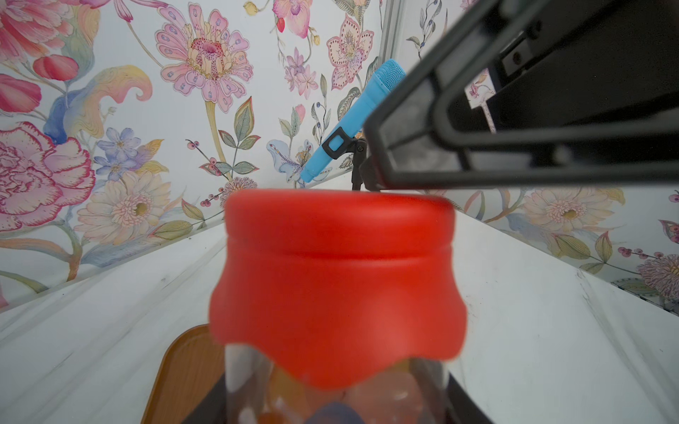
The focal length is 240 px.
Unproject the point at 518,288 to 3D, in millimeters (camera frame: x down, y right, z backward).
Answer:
(137, 327, -425)

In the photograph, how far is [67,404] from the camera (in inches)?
9.84

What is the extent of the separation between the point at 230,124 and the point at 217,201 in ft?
0.509

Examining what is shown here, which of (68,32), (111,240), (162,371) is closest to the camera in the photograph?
(162,371)

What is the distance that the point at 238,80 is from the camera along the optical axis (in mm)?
454

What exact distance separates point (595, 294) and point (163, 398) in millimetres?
677

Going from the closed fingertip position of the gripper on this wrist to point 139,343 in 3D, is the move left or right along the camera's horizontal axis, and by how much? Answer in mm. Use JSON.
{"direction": "left", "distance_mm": 251}

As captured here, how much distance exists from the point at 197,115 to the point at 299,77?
0.237 metres

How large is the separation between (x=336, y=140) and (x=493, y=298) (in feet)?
1.197

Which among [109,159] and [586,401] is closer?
[586,401]

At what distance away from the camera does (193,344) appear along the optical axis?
0.991ft

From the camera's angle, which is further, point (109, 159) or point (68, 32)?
point (109, 159)

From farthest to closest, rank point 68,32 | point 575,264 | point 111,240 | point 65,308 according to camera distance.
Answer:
point 575,264
point 111,240
point 65,308
point 68,32

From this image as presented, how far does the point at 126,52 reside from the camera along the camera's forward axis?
334 mm

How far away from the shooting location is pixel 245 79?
1.518 feet

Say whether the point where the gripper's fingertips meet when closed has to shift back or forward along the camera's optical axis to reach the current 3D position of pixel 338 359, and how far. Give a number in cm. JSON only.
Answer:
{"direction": "back", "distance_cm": 3.9}

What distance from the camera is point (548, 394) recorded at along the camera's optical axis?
0.293 meters

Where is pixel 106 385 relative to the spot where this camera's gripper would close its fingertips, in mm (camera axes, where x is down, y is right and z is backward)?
(137, -258, -170)

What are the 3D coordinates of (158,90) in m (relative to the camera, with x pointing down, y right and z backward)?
(-0.172, -0.281, -0.375)

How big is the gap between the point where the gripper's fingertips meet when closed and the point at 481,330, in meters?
0.357

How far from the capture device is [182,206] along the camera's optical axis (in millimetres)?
466

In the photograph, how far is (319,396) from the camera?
0.203 feet

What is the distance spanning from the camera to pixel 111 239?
0.406 metres

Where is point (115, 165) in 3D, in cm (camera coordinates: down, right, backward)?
(-6.1, -34.5, -37.0)

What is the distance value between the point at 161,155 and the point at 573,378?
26.96 inches

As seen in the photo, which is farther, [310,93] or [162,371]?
[310,93]

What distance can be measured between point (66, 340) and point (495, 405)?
532 mm
